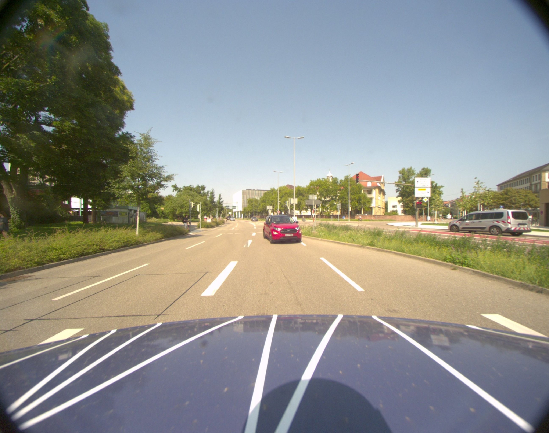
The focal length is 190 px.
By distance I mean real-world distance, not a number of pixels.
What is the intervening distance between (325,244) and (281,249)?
2917mm

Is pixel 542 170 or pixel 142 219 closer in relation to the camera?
pixel 142 219

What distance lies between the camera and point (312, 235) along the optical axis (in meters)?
12.5

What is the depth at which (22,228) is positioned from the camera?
1524 cm

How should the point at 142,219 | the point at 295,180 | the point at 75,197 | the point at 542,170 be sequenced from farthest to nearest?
the point at 542,170, the point at 142,219, the point at 295,180, the point at 75,197

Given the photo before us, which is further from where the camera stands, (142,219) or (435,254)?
(142,219)

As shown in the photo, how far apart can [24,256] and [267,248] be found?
8392mm

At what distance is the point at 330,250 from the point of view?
9.08 m

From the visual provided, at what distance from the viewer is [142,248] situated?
1098cm

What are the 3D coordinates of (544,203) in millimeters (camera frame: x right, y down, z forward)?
(32652, -1870, 23448)

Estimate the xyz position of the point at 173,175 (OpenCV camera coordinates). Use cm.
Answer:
(-712, -301, 1345)

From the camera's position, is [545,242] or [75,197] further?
[75,197]

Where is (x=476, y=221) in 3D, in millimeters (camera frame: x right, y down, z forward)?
(15119, 239, 14497)

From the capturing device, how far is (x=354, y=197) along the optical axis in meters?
77.4

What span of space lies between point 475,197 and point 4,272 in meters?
35.1

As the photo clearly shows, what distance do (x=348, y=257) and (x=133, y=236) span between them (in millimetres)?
11688

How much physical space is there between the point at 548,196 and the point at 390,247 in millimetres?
31954

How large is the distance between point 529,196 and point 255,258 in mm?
115142

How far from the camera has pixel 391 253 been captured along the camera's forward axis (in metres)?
7.28

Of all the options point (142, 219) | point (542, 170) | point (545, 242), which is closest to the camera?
point (545, 242)

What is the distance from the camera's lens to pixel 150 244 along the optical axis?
38.4ft

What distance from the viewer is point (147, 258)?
8245 mm

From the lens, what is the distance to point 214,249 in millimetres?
10096
